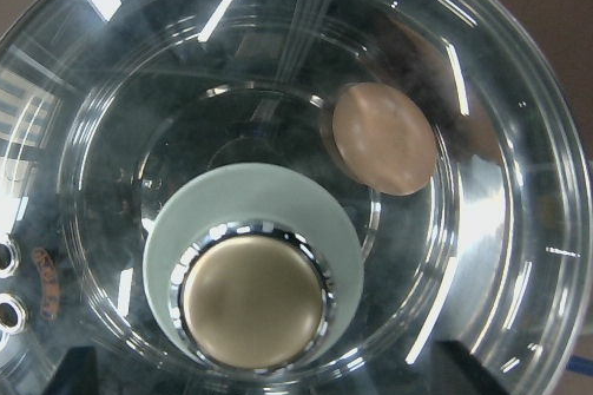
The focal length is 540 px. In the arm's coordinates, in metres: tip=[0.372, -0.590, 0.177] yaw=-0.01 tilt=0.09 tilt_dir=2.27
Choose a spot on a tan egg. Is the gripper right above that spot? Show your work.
Tan egg: pixel (384, 139)
Where the gripper would land: (259, 355)
Error right in the image: about 0.057 m
Error up in the image: about 0.062 m
Image right, in the arm's axes = (cos(yaw), sin(yaw)) = (cos(-0.01), sin(-0.01)) = (1.000, -0.010)
Image up, in the arm's axes = (-sin(yaw), cos(yaw)) = (0.010, 1.000)
Move = error right * image right + error up * image up = 0.057 * (1.000, -0.010) + 0.062 * (0.010, 1.000) = (0.058, 0.061) m
Goal = tip + move = (0.372, -0.590) + (0.058, 0.061) = (0.430, -0.529) m
Distance to move = sqrt(0.058^2 + 0.061^2) = 0.084 m
Lined up (within 0.02 m)? 0.084 >= 0.02, so no
